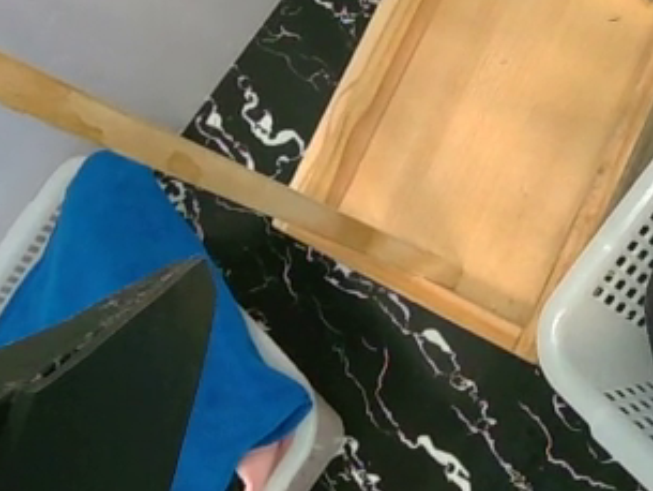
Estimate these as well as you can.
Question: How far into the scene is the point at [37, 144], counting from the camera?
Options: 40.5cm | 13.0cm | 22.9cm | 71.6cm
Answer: 71.6cm

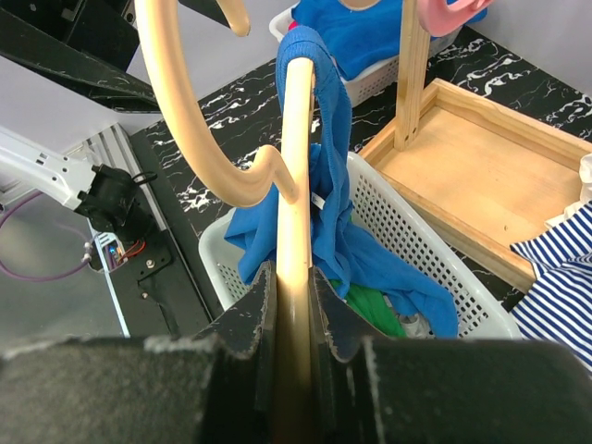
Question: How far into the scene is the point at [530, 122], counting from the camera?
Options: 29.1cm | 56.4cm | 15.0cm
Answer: 56.4cm

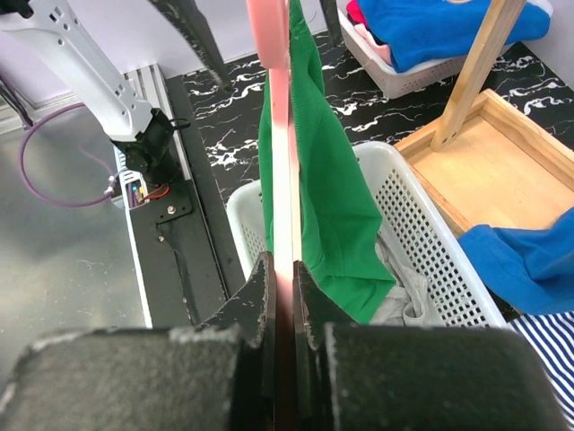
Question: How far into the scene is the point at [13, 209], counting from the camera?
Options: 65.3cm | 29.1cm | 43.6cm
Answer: 65.3cm

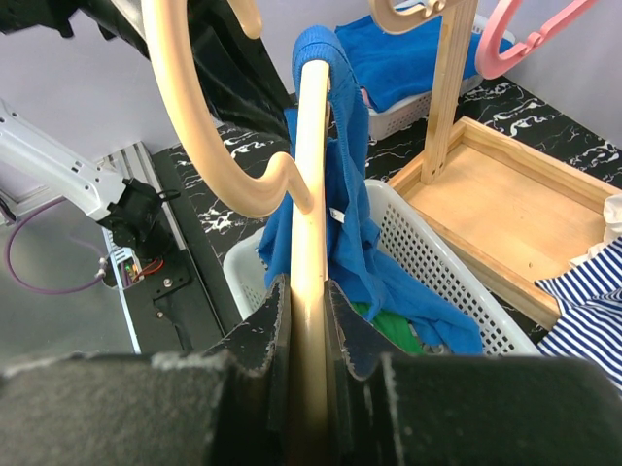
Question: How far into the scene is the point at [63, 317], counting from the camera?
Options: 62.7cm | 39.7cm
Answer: 62.7cm

